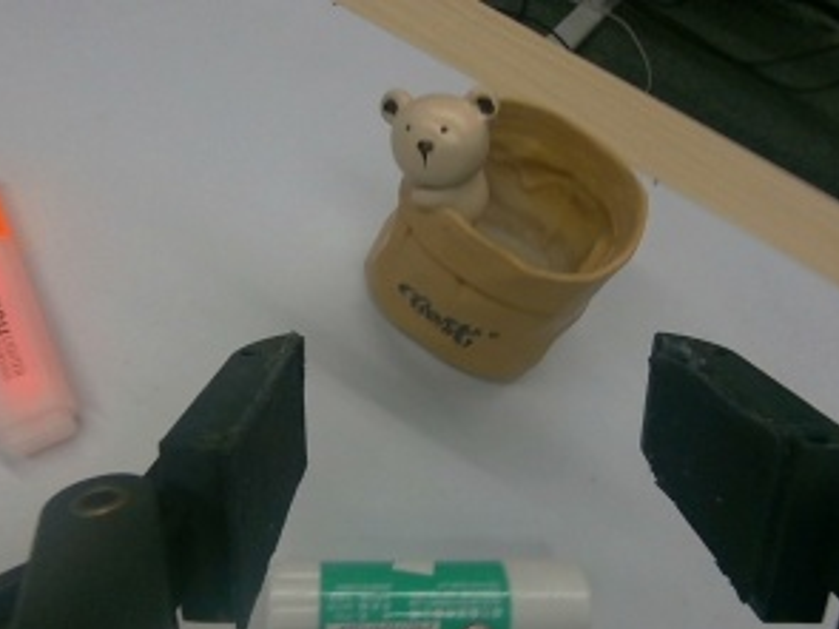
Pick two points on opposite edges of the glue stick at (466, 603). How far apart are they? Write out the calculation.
Real size: about 9.5 cm
Opposite edges: (268, 607), (589, 602)
Size in the image = sqrt((589 - 268)^2 + (607 - 602)^2) = 321 px
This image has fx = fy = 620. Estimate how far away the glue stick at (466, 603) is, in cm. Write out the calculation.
Depth = focal length * real size / size in the image = 620 * 9.5 / 321 = 18.3 cm
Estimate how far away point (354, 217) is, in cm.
27.3
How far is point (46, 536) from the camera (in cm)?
6.0
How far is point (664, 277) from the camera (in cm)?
28.8
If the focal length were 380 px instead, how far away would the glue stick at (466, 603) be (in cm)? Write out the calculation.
Depth = focal length * real size / size in the image = 380 * 9.5 / 321 = 11.2 cm
